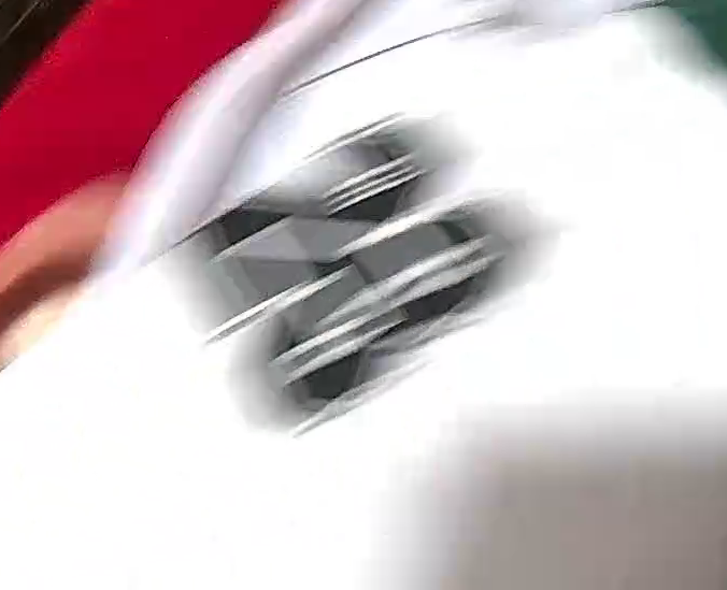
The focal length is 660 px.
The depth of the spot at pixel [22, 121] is 12.5 in.
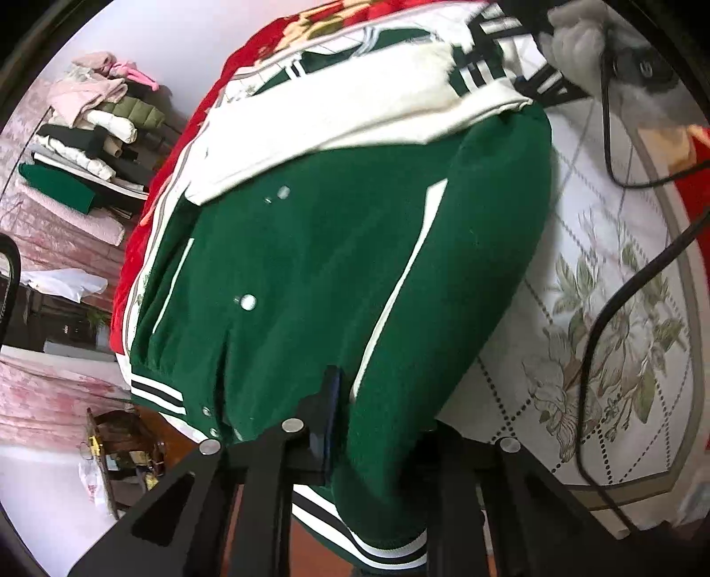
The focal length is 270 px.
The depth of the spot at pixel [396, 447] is 3.1 in.
